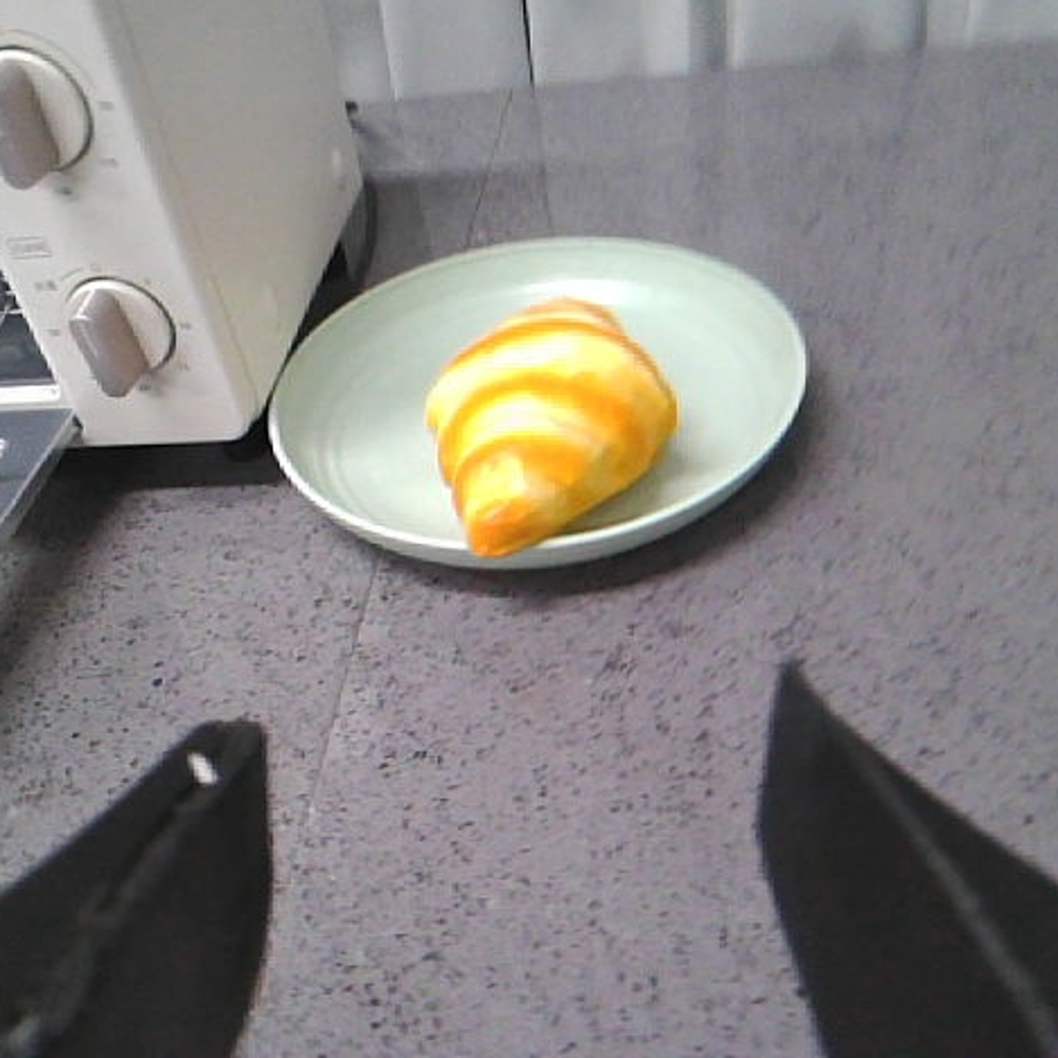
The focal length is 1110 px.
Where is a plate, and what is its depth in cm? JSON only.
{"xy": [350, 436], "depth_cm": 42.7}
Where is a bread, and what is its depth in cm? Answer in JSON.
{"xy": [551, 413], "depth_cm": 33.7}
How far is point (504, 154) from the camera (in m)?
0.625
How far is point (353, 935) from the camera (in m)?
0.278
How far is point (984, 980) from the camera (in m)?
0.068
